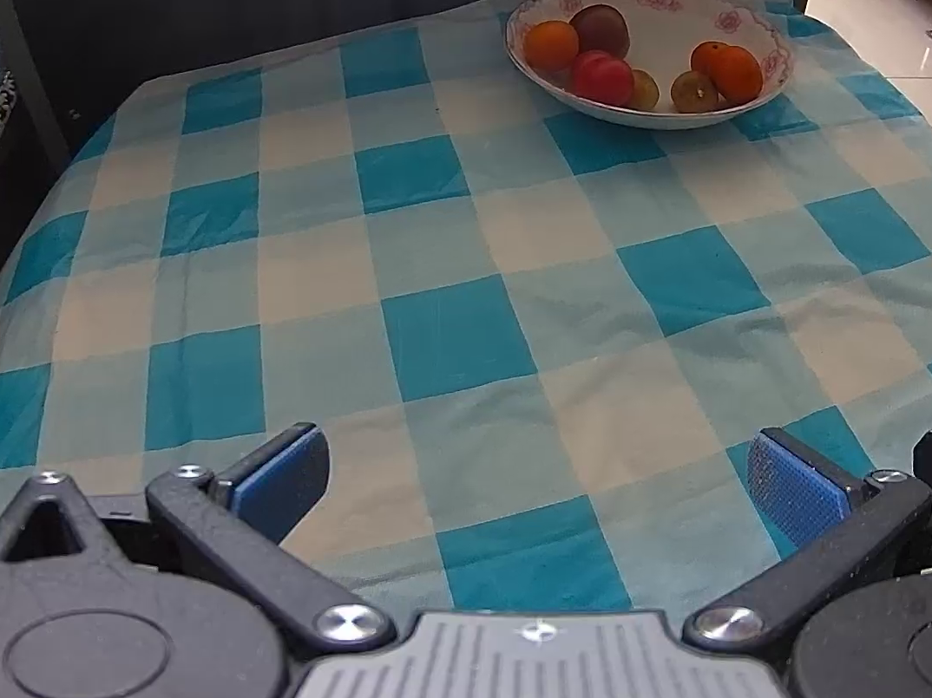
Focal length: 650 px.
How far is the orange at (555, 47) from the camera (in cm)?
38.3
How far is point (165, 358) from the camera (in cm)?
25.2
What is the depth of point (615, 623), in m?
0.06
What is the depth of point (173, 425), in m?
0.23
